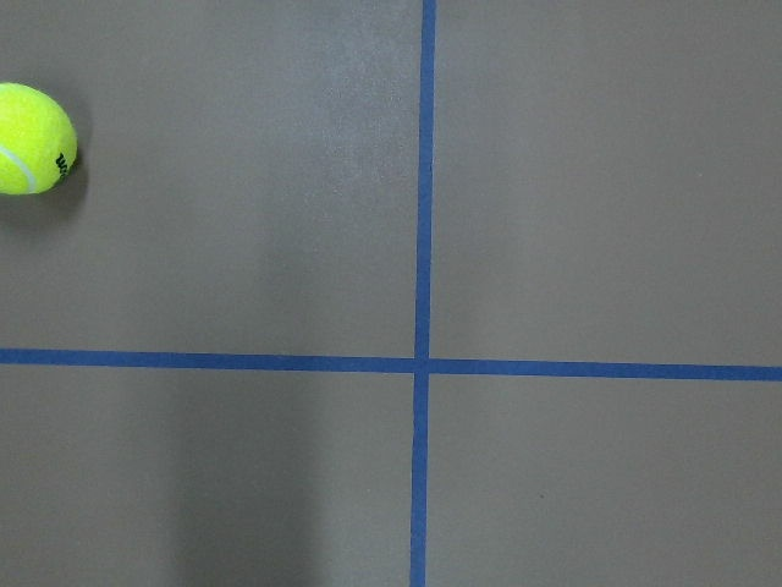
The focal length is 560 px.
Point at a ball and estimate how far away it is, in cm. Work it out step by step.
Location: (37, 129)
Edge pixels: (38, 91), (38, 192)
Apparent size = 192 − 91 = 101 px
True size ≈ 6.2 cm
Distance = focal length × true size / apparent size = 560 × 6.2 / 101 = 34.4 cm
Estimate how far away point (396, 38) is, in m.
0.418
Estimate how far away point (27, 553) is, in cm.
35.9
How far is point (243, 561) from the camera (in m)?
0.364
